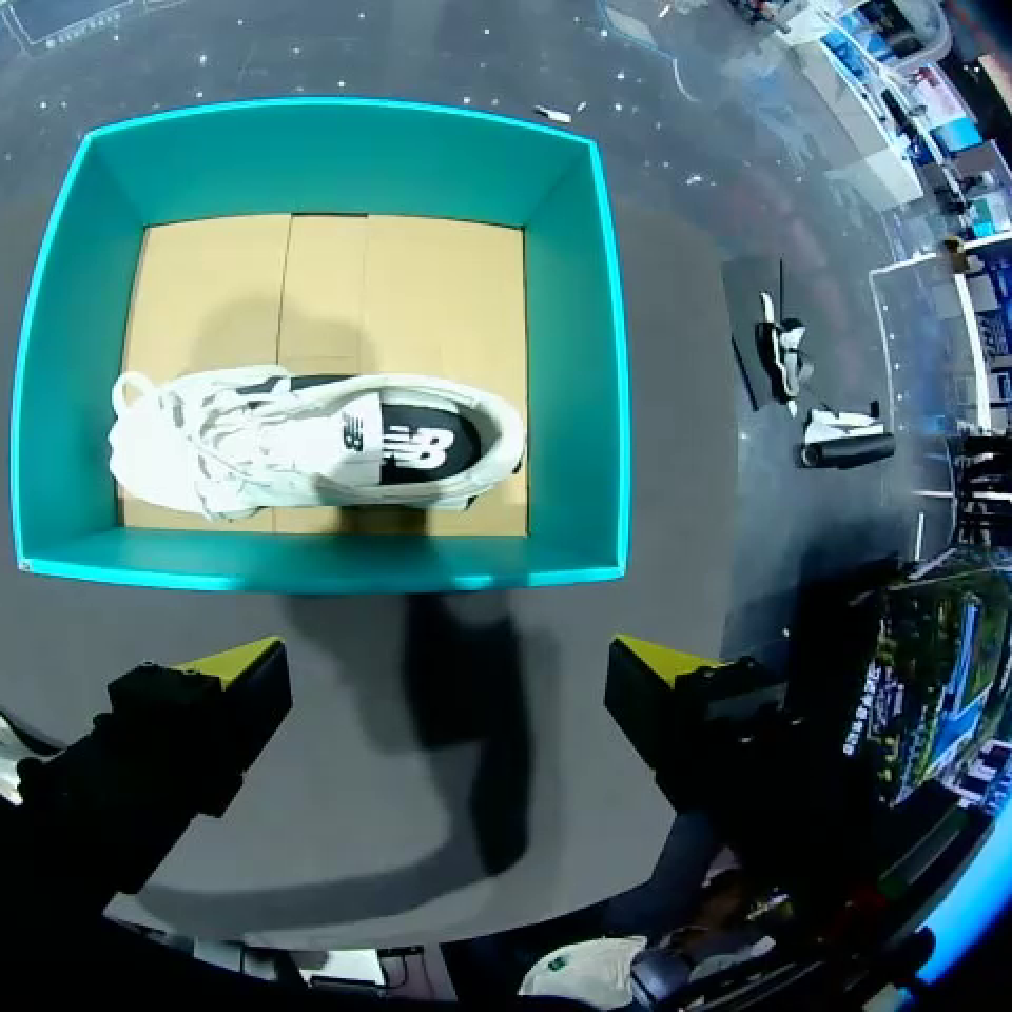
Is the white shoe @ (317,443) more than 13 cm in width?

no

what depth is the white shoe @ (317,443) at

24.7 cm

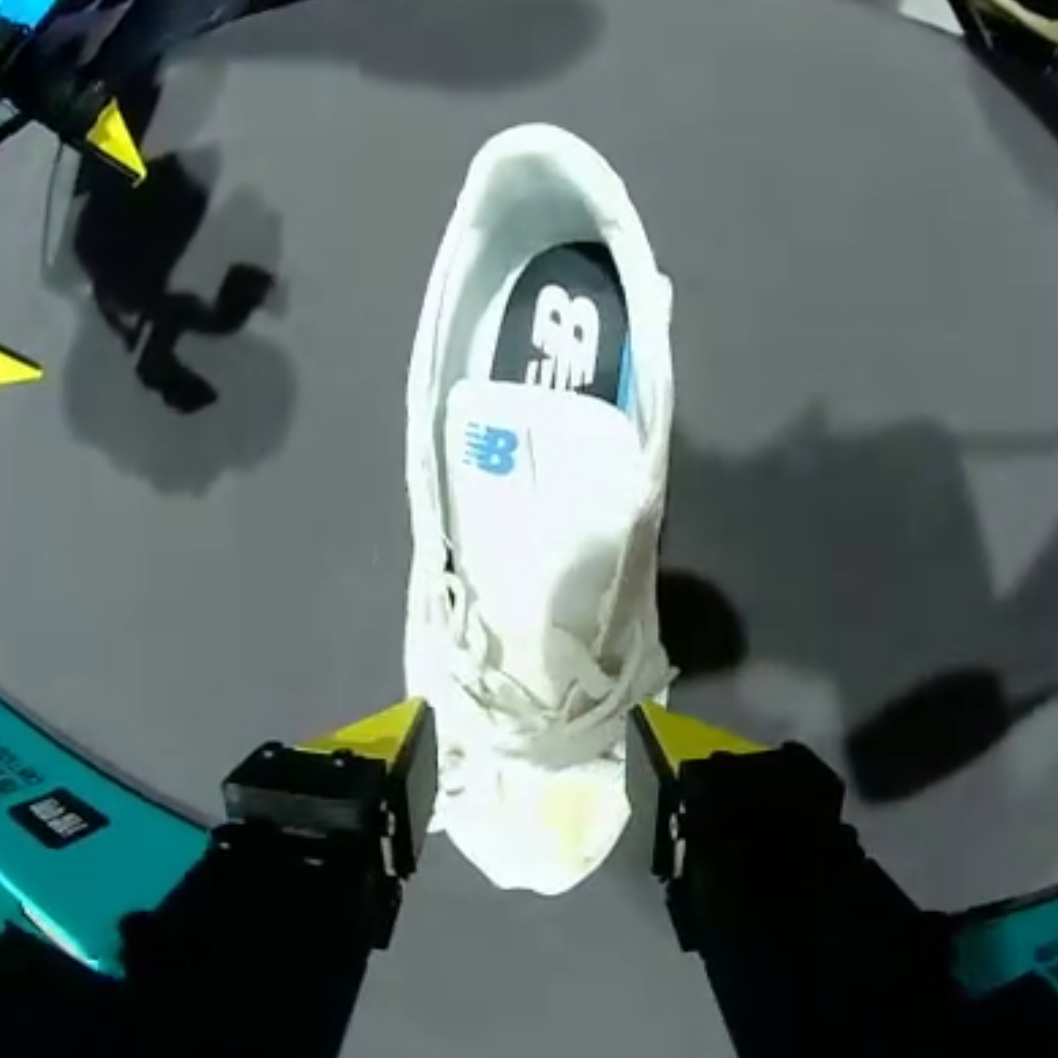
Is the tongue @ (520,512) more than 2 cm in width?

yes

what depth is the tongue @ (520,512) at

17.9 cm

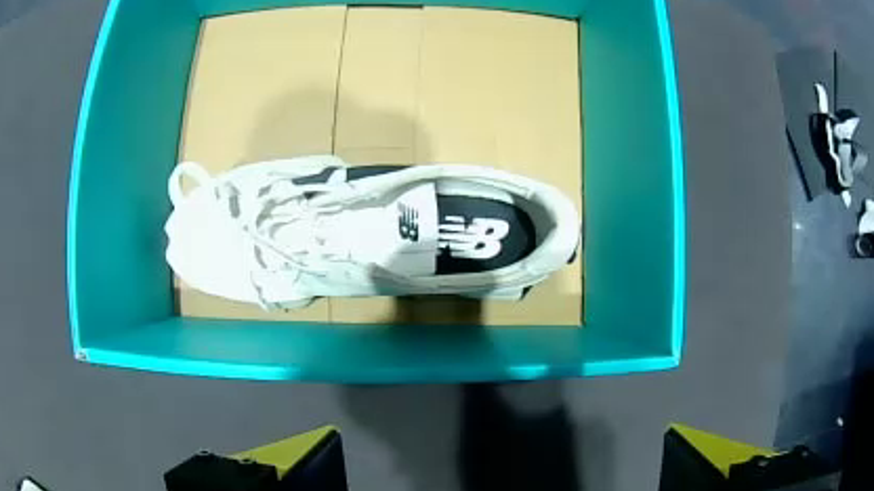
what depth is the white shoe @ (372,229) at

24.7 cm

